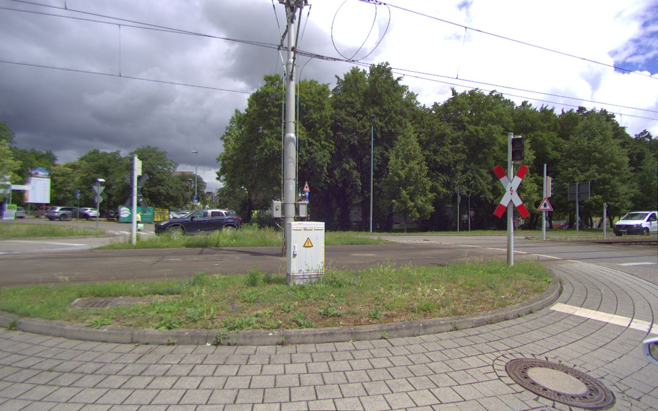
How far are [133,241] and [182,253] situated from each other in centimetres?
298

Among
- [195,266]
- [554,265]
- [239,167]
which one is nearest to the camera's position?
[195,266]

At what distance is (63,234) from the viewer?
18.5 metres

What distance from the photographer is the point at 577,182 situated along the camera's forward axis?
94.7 ft

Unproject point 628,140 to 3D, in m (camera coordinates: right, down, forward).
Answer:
(40.27, -8.78, 45.71)

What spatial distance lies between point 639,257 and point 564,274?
575cm

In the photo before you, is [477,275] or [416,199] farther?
[416,199]

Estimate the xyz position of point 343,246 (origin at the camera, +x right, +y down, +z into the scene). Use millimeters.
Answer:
(447, 1417, 13021)

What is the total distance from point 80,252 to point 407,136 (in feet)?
76.6

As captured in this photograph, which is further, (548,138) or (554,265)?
(548,138)

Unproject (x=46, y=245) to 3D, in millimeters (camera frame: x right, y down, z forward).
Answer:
(-10600, 1352, 12549)

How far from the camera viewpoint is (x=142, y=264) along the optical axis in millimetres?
8172

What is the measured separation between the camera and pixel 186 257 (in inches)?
374

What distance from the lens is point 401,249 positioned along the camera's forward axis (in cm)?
1210

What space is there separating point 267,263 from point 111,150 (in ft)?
143

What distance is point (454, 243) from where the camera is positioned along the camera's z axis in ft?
48.6

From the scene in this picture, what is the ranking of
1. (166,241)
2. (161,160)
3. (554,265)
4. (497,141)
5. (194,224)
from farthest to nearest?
1. (161,160)
2. (497,141)
3. (194,224)
4. (166,241)
5. (554,265)

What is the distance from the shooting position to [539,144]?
37.1 meters

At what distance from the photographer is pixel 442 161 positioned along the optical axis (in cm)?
3115

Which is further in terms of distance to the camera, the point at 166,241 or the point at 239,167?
the point at 239,167

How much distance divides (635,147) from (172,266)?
5840 cm

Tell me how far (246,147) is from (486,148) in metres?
24.6

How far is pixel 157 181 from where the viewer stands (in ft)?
133
